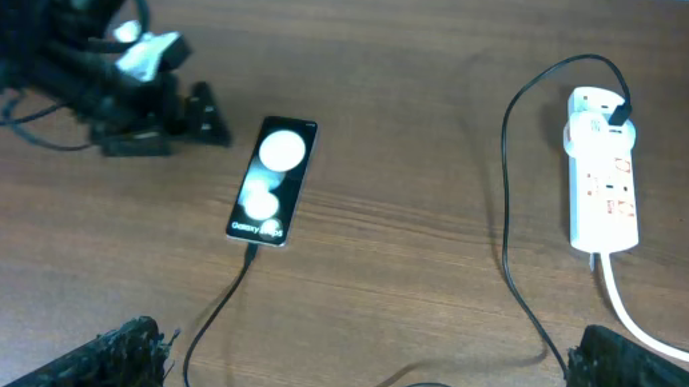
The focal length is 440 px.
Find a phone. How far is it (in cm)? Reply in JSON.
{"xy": [267, 196], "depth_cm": 50.8}
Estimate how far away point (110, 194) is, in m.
0.520
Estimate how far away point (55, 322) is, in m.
0.456
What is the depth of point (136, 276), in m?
0.476
